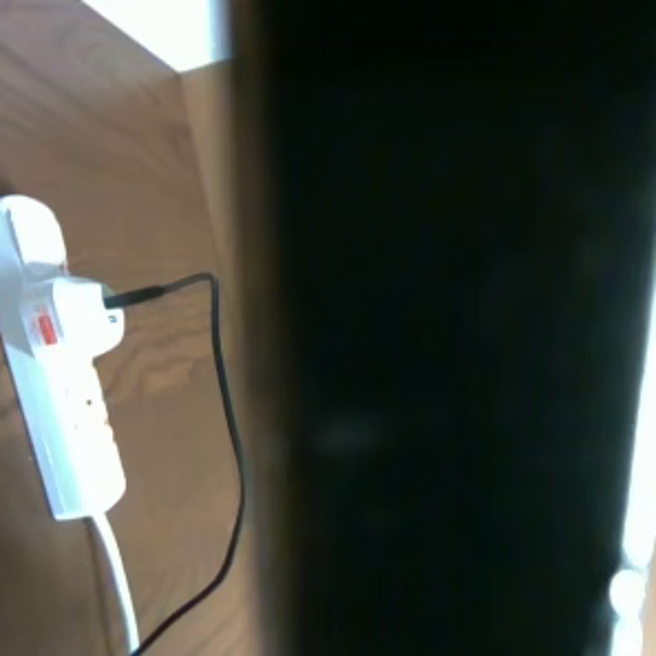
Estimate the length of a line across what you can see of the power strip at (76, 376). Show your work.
True span: about 20.1 cm
Edges: (26, 198), (112, 504)
Apparent span = sqrt((112 - 26)^2 + (504 - 198)^2) = 318 px
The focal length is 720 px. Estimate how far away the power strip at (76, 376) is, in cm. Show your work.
Distance = focal length * true span / apparent span = 720 * 20.1 / 318 = 45.5 cm
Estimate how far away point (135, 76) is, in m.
0.706
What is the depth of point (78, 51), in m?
0.599
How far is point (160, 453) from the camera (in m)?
0.611
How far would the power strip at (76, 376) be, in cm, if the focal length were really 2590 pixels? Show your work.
Distance = focal length * true span / apparent span = 2590 * 20.1 / 318 = 163.7 cm
